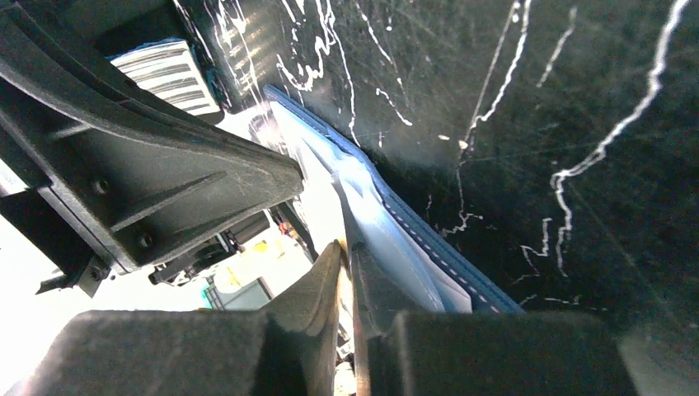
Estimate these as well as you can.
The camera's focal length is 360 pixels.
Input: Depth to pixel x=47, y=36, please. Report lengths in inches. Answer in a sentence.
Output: In this image, the depth of pixel x=47, y=36 is roughly 4.9 inches.
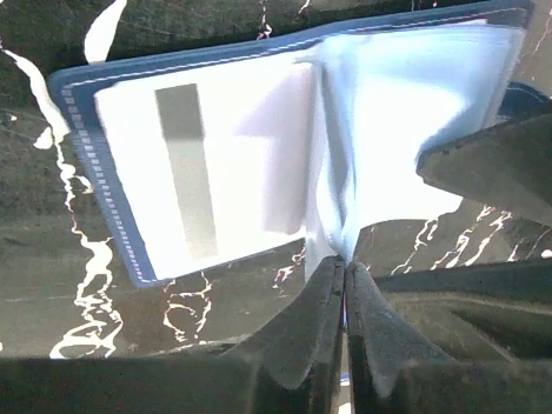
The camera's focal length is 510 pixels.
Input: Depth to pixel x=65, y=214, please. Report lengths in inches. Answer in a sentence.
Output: In this image, the depth of pixel x=65, y=214 is roughly 7.2 inches.
